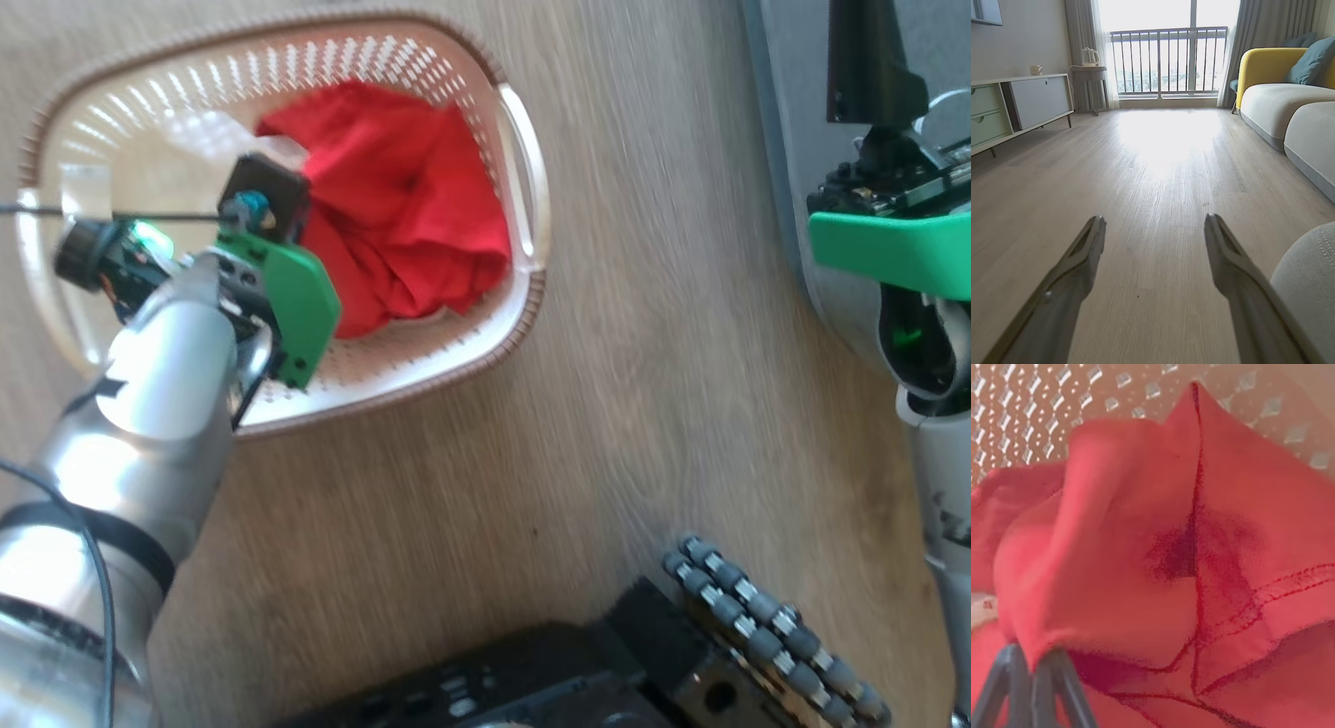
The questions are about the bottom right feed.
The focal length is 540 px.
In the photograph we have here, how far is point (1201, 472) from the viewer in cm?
16.9

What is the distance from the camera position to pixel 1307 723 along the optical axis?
0.548 ft

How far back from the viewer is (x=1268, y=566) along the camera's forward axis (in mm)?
163

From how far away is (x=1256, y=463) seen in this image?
17.6 cm

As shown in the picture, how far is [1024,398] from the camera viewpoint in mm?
188

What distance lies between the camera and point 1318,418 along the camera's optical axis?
7.12 inches

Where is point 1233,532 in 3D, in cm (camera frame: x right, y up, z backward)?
(2.2, 0.4, -16.6)

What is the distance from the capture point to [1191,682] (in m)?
0.159

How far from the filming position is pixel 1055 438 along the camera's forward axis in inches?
8.32

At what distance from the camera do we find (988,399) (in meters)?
0.179
